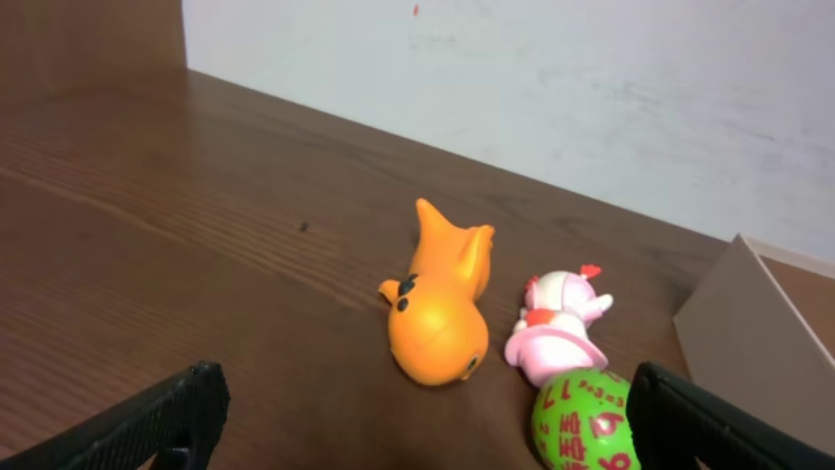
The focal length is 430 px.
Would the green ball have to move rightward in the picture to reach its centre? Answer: no
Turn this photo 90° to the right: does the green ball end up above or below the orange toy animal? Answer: below
